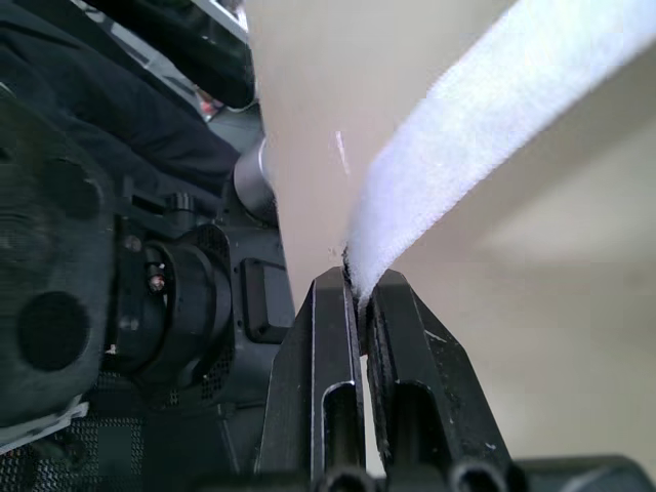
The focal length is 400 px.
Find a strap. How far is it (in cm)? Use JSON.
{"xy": [482, 132], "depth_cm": 7.0}
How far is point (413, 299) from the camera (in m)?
0.077
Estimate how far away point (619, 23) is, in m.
0.073
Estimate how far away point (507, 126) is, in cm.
7.0
